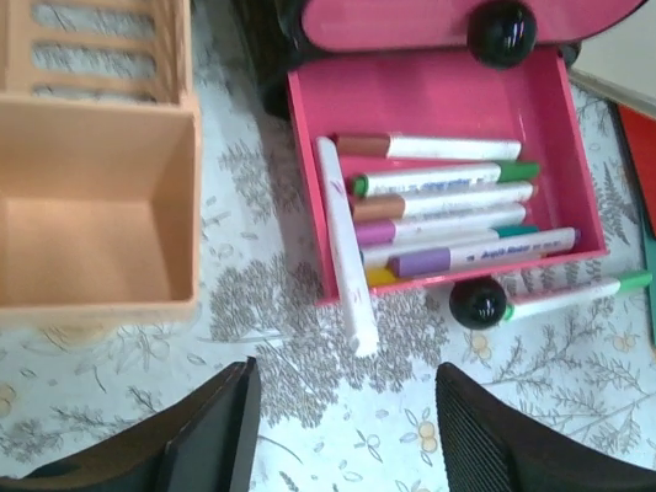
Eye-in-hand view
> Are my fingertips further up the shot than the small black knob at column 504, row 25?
no
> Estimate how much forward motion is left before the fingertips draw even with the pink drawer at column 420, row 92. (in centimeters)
21.4 centimetres
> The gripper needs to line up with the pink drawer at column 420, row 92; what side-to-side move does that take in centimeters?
4.2 centimetres right
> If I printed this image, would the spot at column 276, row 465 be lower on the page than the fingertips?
yes
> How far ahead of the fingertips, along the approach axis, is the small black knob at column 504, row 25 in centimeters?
15.6 centimetres
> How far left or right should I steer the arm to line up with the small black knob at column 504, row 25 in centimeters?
6.8 centimetres right
